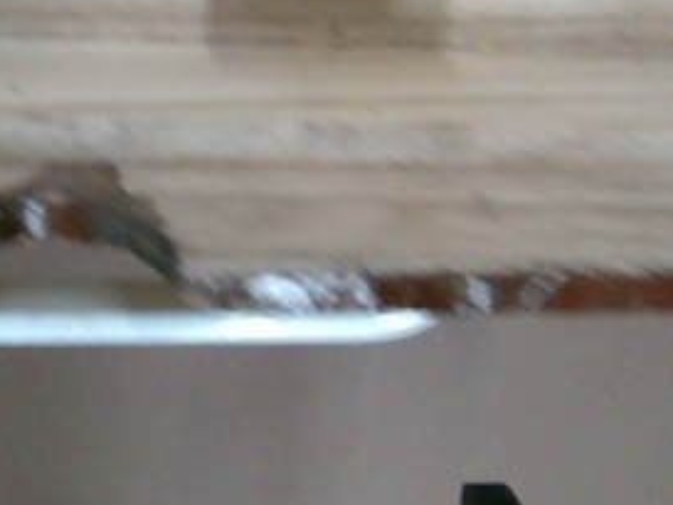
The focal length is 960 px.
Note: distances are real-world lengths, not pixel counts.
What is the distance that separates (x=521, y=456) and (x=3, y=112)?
0.29 metres

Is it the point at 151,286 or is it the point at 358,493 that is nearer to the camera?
the point at 151,286

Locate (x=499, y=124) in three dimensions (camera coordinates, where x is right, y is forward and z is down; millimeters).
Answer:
(32, 192, -26)

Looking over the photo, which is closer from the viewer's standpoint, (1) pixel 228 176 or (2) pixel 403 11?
(1) pixel 228 176

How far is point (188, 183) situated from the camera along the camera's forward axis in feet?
0.53

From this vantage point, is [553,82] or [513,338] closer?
[553,82]

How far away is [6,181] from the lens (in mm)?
154

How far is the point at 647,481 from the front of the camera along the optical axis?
16.77 inches

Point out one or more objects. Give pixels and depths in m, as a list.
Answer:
- white bar handle [20,311]: 0.174 m

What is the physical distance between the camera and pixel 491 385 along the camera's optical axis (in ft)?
1.28

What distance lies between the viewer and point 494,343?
1.247ft

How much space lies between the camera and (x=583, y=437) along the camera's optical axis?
40.9 cm

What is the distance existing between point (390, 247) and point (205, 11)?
0.268ft

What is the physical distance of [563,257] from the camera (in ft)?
0.51

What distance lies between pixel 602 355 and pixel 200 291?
0.28 meters

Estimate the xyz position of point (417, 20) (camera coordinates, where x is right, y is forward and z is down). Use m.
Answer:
(0.018, 0.215, -0.052)

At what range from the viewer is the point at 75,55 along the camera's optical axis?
0.644 feet

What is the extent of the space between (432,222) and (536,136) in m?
0.04
